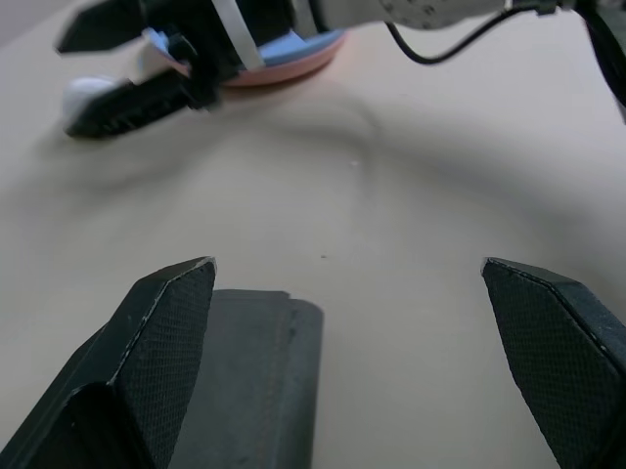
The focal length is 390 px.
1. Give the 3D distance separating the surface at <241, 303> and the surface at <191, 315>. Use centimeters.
Straight line: 7.9 cm.
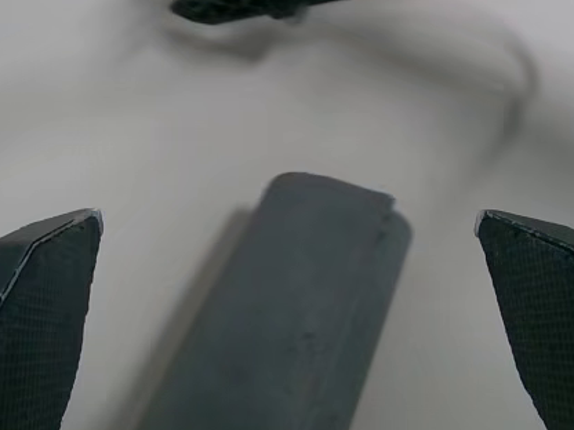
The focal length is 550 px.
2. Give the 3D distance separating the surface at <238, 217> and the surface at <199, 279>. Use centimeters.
Straight line: 3.4 cm.
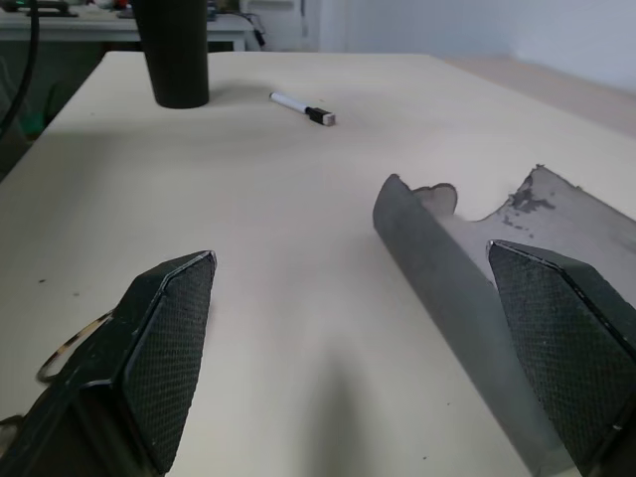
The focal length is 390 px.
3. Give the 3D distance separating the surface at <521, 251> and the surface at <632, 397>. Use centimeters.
Straight line: 3.6 cm.
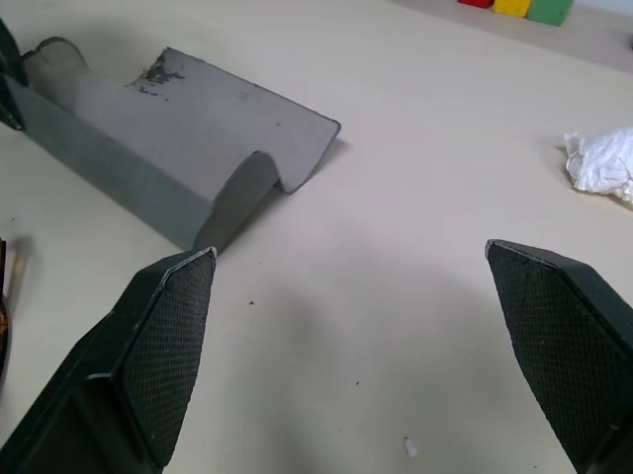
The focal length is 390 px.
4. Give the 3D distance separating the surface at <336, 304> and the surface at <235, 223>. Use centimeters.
Straight line: 6.0 cm.
